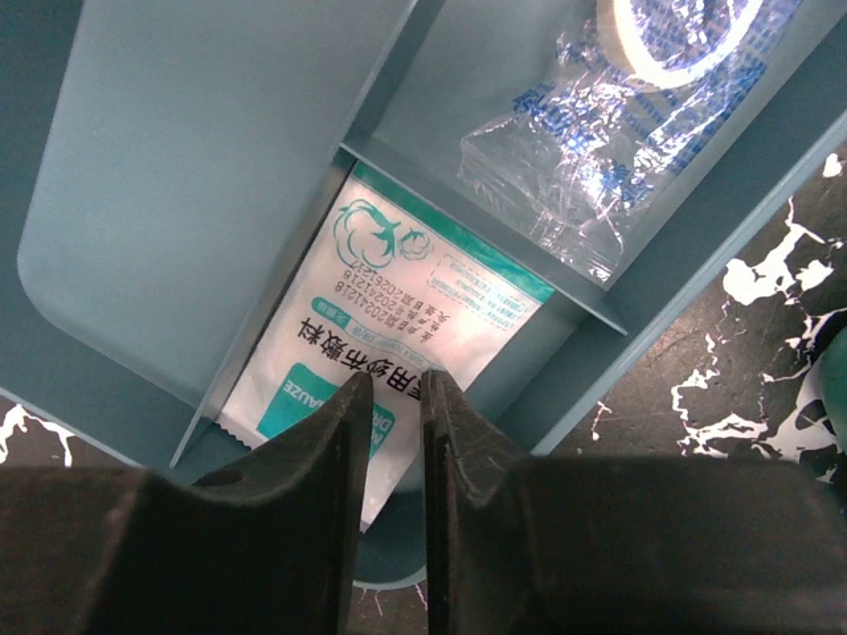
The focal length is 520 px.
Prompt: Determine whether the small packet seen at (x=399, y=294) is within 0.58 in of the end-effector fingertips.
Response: no

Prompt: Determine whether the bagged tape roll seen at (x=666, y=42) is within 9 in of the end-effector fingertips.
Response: yes

